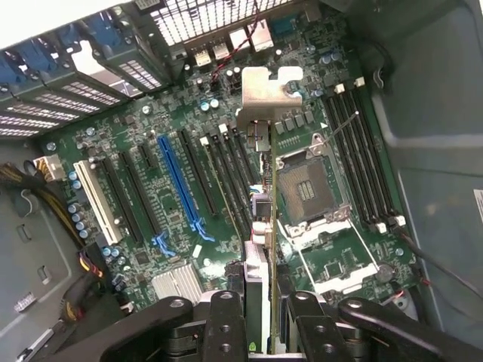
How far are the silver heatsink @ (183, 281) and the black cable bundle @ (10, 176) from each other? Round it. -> I get 0.18 m.
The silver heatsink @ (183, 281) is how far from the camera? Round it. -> The silver heatsink @ (183, 281) sits about 0.30 m away.
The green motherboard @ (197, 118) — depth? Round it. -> Roughly 0.29 m from the viewpoint.
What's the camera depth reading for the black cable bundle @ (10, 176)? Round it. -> The camera is 0.23 m from the black cable bundle @ (10, 176).
